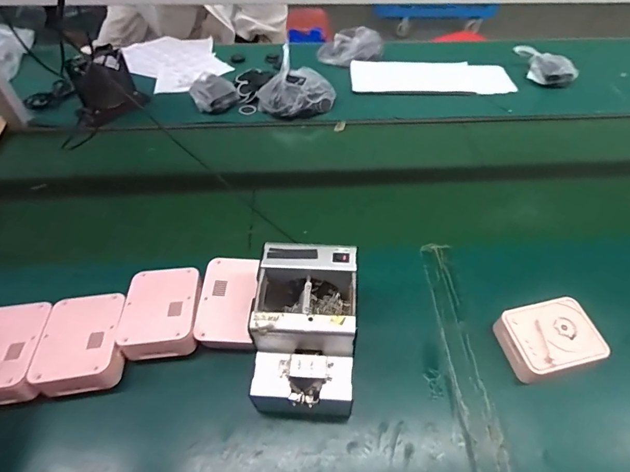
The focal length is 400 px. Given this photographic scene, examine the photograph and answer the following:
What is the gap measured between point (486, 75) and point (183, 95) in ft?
2.69

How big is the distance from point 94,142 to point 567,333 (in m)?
0.93

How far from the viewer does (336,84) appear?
1.06 meters

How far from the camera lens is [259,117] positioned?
3.293ft

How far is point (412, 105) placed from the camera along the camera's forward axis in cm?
101.0

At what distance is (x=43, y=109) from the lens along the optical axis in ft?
3.22

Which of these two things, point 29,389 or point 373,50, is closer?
point 29,389

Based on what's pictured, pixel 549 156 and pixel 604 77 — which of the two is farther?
pixel 604 77

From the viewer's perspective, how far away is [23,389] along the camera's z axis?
51.8 centimetres

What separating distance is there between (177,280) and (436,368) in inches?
15.91

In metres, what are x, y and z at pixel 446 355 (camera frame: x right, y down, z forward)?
(0.196, 0.177, 0.576)

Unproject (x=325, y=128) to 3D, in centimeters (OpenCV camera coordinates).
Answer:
(2.7, -25.9, 95.3)

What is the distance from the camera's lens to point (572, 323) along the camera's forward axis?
1.816 feet

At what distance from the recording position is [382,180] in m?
0.86

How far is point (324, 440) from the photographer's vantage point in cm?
51.5

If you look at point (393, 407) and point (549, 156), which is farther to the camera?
point (549, 156)

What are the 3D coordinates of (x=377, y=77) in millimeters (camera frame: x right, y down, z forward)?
(172, -430, 1070)

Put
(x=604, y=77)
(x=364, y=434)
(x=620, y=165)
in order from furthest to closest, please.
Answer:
1. (x=604, y=77)
2. (x=620, y=165)
3. (x=364, y=434)

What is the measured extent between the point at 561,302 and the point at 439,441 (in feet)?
0.91

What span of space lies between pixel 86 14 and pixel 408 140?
117.9 cm

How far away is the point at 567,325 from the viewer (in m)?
0.55

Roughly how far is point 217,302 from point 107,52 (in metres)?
0.70

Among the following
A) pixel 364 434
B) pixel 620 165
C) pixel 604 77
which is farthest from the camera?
pixel 604 77
